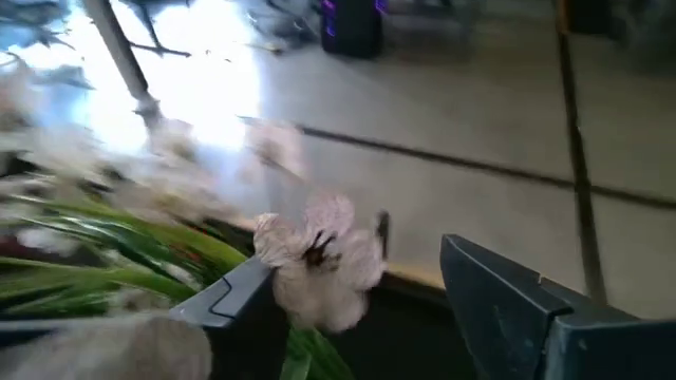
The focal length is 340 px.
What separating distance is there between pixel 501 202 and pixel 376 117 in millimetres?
938

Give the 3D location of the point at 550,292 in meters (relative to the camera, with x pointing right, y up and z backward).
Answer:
(0.041, -0.020, -0.068)

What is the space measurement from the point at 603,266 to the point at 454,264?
5.454 feet

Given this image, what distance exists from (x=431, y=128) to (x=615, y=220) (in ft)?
3.383

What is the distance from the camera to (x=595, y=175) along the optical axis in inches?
68.99

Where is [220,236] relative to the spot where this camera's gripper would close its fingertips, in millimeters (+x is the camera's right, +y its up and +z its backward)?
(-169, -41, -332)

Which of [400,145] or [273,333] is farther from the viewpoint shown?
[400,145]

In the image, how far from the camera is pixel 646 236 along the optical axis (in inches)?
57.94

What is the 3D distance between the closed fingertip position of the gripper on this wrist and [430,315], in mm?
292

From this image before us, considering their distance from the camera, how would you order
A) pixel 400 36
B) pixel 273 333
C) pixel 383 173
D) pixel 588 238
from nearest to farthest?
pixel 273 333 < pixel 588 238 < pixel 383 173 < pixel 400 36

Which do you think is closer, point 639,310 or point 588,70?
point 639,310

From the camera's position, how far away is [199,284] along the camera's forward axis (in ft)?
1.232

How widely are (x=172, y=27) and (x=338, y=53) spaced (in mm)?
1641

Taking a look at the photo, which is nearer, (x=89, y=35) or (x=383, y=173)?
(x=383, y=173)

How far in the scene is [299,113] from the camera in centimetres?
225.1

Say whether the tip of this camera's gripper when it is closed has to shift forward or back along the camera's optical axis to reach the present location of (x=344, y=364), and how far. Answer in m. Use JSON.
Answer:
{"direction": "forward", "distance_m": 0.228}

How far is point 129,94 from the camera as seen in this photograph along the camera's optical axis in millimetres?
2438

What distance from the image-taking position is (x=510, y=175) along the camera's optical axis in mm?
1783

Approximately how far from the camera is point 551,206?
1.618 m

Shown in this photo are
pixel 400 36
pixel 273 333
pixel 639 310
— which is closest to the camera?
pixel 273 333

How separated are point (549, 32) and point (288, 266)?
379.1cm

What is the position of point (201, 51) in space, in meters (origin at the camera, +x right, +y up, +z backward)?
(-1.197, 1.178, -2.872)

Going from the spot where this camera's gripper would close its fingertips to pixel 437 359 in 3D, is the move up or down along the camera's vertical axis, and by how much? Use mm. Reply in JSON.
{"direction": "down", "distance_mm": 148}

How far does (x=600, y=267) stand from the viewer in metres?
1.372

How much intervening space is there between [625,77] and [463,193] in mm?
1814

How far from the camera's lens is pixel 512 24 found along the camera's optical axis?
10.459 feet

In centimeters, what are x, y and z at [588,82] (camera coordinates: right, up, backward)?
(174.4, 77.1, -241.8)
